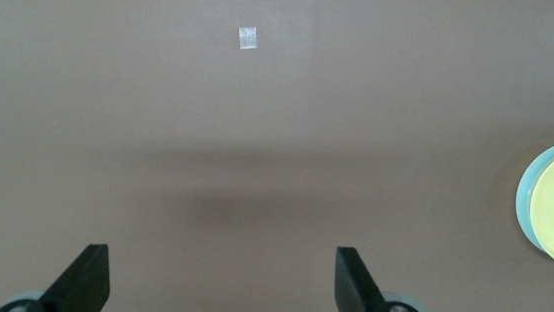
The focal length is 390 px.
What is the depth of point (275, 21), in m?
0.552
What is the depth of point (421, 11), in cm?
54.6
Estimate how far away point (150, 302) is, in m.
0.600
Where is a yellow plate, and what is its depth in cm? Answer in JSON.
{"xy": [545, 212], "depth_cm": 54.6}
